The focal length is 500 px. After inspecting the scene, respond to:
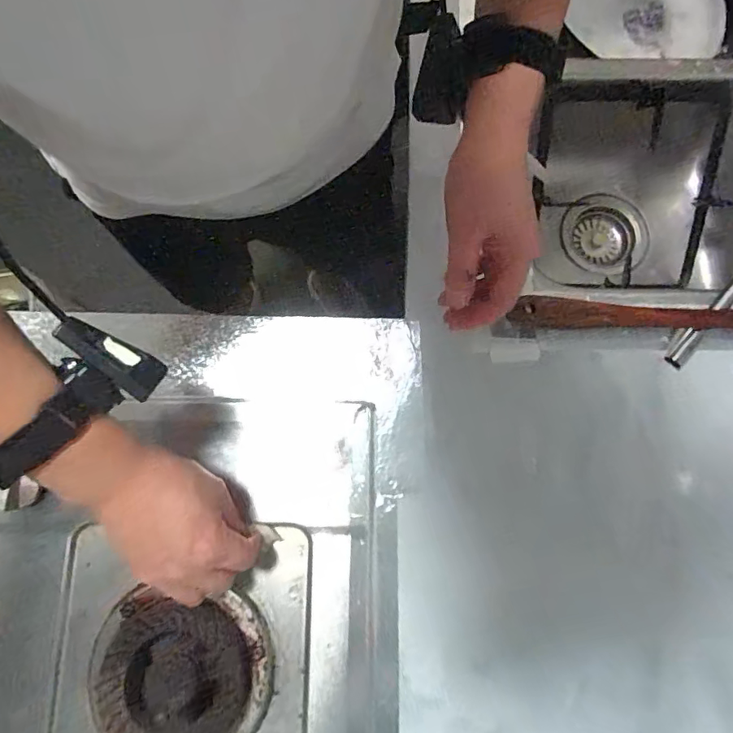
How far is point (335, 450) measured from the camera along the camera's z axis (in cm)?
46.3

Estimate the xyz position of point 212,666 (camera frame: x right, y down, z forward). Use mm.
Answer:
(-123, 241, 430)

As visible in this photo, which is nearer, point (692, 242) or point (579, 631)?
point (579, 631)

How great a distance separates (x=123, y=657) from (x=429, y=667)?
25.1 centimetres

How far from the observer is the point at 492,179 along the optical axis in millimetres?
321

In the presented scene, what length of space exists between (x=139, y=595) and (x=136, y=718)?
0.086 metres

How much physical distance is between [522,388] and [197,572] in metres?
0.314

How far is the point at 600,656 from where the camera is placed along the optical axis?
44.3 centimetres

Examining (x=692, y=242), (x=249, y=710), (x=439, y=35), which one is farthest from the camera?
(x=692, y=242)

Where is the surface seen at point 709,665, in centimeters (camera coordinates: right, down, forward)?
(29.4, 25.3, 44.0)

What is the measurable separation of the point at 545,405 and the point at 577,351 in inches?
2.40

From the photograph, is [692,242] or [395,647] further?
[692,242]

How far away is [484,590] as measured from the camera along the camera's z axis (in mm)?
453

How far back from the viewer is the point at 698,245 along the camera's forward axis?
1.961 ft

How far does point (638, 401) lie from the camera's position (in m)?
0.474

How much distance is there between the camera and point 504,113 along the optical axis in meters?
0.311

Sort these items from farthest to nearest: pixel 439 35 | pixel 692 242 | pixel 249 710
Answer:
pixel 692 242 > pixel 249 710 > pixel 439 35

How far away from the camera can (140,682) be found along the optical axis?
42.1cm

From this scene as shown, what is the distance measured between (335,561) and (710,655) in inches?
13.01

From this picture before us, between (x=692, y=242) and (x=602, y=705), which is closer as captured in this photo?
(x=602, y=705)

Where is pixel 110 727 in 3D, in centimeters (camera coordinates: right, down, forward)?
(-19.5, 27.5, 41.3)

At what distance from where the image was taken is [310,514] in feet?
1.497

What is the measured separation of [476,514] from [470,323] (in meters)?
0.200
